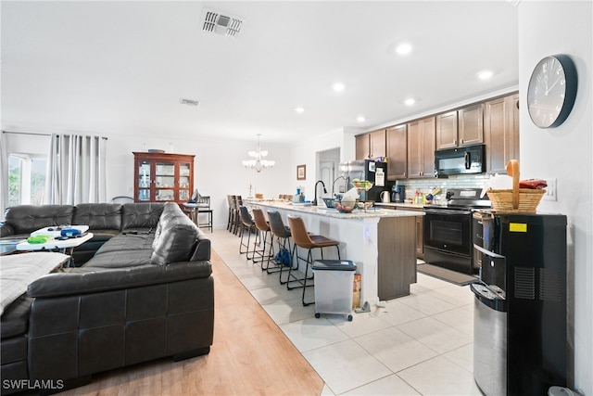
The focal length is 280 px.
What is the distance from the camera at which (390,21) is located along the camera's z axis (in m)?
2.32

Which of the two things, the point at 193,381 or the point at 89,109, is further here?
the point at 89,109

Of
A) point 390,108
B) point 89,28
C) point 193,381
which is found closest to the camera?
point 193,381

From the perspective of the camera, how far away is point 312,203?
4129mm

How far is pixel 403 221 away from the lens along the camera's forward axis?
2910mm

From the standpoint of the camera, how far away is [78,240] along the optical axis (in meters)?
2.77

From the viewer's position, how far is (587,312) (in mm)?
1311

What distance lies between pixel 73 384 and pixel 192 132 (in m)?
6.05

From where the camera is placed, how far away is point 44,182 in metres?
6.33

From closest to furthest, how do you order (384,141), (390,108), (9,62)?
1. (9,62)
2. (390,108)
3. (384,141)

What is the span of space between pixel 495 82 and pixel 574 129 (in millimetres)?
2693

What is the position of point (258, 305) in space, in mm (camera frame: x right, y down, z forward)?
(-371, 1063, 2727)

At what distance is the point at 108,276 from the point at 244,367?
999 mm

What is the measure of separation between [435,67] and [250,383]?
3.55 m

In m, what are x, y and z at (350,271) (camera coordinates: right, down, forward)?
(0.48, 0.65, 2.44)

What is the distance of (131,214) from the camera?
4.49 meters

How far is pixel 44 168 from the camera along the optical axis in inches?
255

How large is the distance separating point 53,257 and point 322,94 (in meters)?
3.61

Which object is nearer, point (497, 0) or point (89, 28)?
point (497, 0)

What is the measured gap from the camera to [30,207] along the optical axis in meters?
3.98

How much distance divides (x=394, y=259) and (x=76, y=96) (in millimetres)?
5122

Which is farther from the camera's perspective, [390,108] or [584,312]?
[390,108]

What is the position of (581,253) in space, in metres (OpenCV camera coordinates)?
(1.39, 0.27, 1.35)
